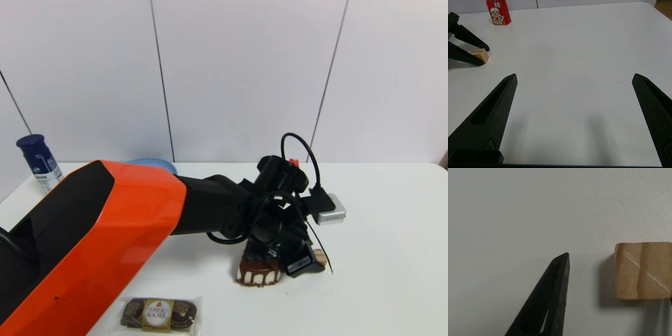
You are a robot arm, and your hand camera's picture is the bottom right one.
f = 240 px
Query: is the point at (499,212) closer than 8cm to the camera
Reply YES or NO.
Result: NO
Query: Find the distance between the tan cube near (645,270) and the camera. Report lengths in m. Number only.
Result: 0.10
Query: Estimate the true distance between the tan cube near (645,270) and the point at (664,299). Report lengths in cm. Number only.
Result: 3
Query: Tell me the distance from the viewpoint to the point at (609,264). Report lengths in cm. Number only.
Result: 13
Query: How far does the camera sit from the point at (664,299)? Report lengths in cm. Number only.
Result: 12
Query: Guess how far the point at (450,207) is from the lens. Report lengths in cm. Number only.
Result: 15
